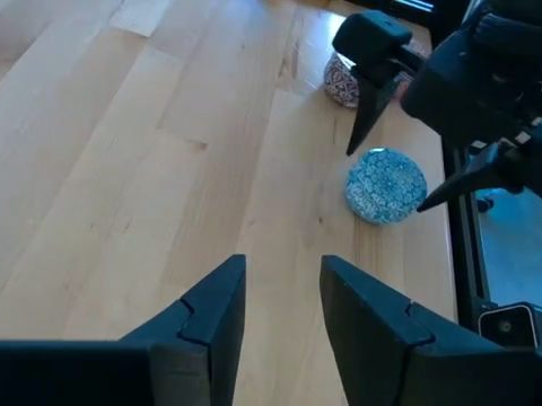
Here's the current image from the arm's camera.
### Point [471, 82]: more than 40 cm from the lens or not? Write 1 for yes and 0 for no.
0

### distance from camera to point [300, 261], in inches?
11.4

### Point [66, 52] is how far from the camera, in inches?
13.3

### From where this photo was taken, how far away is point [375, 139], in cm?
38.2

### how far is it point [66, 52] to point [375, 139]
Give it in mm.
317

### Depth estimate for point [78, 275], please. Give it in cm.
24.0

